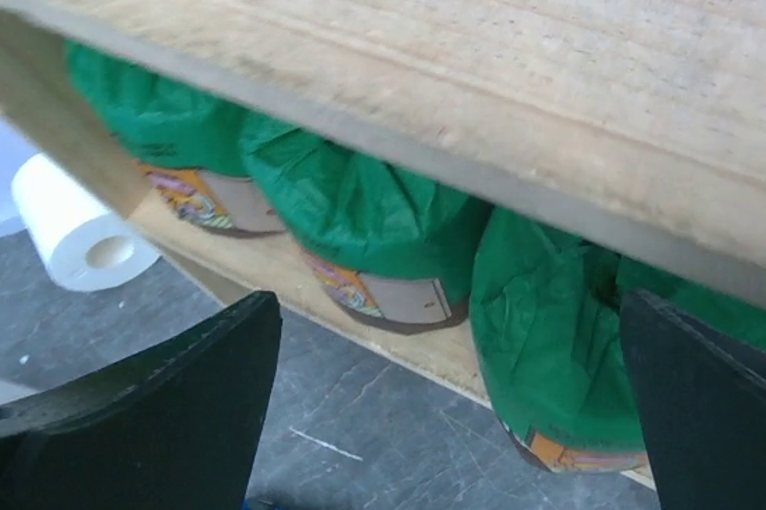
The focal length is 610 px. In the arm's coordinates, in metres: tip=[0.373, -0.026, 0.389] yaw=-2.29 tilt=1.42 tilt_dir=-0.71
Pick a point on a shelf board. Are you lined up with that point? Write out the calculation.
Shelf board: at (257, 262)
Spot straight below the gripper: (506, 497)
Error right in the image: about -0.130 m
Error up in the image: about 0.100 m
Image right, in the arm's axes = (cos(yaw), sin(yaw)) = (cos(-2.29), sin(-2.29)) = (-0.659, -0.752)
Image up, in the arm's axes = (-sin(yaw), cos(yaw)) = (0.752, -0.659)
Move = error right * image right + error up * image up = -0.130 * (-0.659, -0.752) + 0.100 * (0.752, -0.659) = (0.161, 0.032) m
Target = tip + move = (0.373, -0.026) + (0.161, 0.032) = (0.534, 0.006) m
Length of the move = sqrt(0.161^2 + 0.032^2) = 0.164 m
Lined up (within 0.02 m)? 0.164 >= 0.02, so no
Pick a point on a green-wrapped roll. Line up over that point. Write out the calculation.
Green-wrapped roll: at (385, 226)
Spot straight below the gripper: (506, 497)
Error right in the image: about -0.029 m
Error up in the image: about 0.050 m
Image right, in the arm's axes = (cos(yaw), sin(yaw)) = (cos(-2.29), sin(-2.29)) = (-0.659, -0.752)
Image up, in the arm's axes = (-sin(yaw), cos(yaw)) = (0.752, -0.659)
Move = error right * image right + error up * image up = -0.029 * (-0.659, -0.752) + 0.050 * (0.752, -0.659) = (0.057, -0.011) m
Target = tip + move = (0.373, -0.026) + (0.057, -0.011) = (0.430, -0.037) m
Length of the move = sqrt(0.057^2 + (-0.011)^2) = 0.058 m
Lined up already (within 0.02 m)? 0.058 >= 0.02, so no
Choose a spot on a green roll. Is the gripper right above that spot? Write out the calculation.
Green roll: at (551, 280)
Spot straight below the gripper: (506, 497)
Error right in the image: about 0.027 m
Error up in the image: about 0.025 m
Image right, in the arm's axes = (cos(yaw), sin(yaw)) = (cos(-2.29), sin(-2.29)) = (-0.659, -0.752)
Image up, in the arm's axes = (-sin(yaw), cos(yaw)) = (0.752, -0.659)
Move = error right * image right + error up * image up = 0.027 * (-0.659, -0.752) + 0.025 * (0.752, -0.659) = (0.001, -0.037) m
Target = tip + move = (0.373, -0.026) + (0.001, -0.037) = (0.374, -0.063) m
Length of the move = sqrt(0.001^2 + (-0.037)^2) = 0.037 m
Lined up (within 0.02 m)? 0.037 >= 0.02, so no
